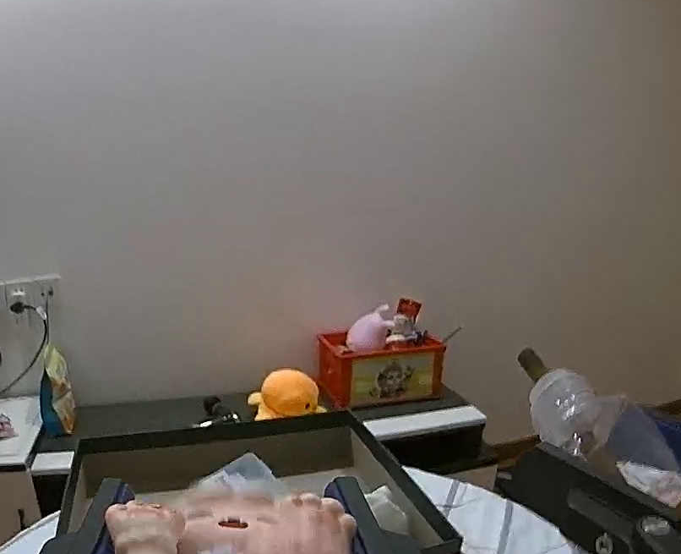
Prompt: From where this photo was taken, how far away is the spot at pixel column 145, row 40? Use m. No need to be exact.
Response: ~1.3 meters

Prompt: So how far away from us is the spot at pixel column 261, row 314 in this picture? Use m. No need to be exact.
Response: ~1.5 meters

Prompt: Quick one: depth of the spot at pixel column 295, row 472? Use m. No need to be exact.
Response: ~0.5 meters

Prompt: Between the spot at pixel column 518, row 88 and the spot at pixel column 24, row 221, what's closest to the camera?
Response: the spot at pixel column 24, row 221

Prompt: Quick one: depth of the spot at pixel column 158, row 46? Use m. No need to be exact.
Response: ~1.3 meters

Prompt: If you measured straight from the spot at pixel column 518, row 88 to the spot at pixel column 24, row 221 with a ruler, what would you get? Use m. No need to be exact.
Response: ~1.6 meters

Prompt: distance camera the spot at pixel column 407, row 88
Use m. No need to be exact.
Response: ~1.6 meters

